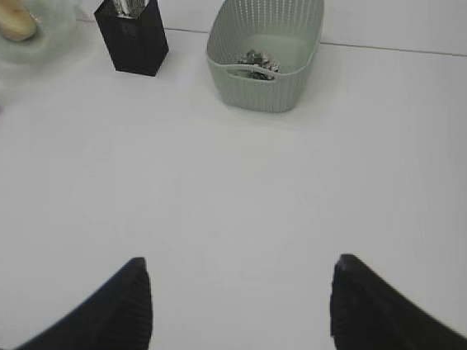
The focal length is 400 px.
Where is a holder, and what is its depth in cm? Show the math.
Location: (134, 33)
Endpoints: (106, 43), (163, 29)
Span in the image = √((163 − 106)² + (43 − 29)²) = 59 px
Real span ≈ 9.4 cm
Depth = focal length × real span / span in the image = 400 × 9.4 / 59 = 63.7 cm
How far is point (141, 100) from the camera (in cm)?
64.9
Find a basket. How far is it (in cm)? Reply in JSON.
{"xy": [278, 28], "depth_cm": 68.9}
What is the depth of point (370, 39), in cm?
69.4
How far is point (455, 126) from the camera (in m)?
0.590
